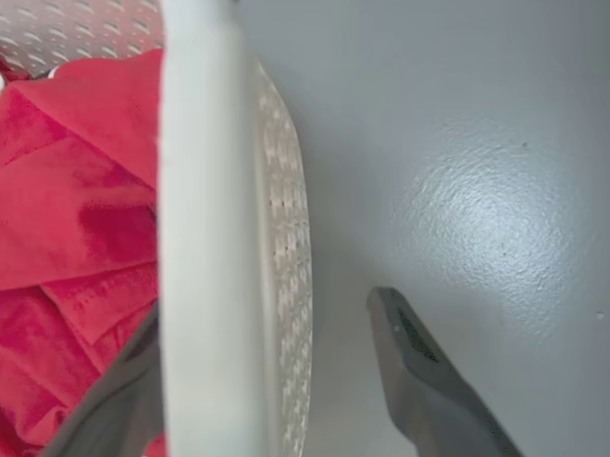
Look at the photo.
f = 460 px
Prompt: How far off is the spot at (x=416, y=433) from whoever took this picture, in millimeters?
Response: 79 mm

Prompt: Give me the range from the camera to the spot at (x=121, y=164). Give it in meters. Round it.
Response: 0.14 m

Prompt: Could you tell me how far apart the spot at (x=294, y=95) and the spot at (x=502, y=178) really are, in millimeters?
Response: 84 mm

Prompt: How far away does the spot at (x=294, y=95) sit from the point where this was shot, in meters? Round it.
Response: 0.19 m

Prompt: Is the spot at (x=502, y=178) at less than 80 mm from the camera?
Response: Nope

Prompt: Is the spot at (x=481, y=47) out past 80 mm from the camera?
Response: Yep

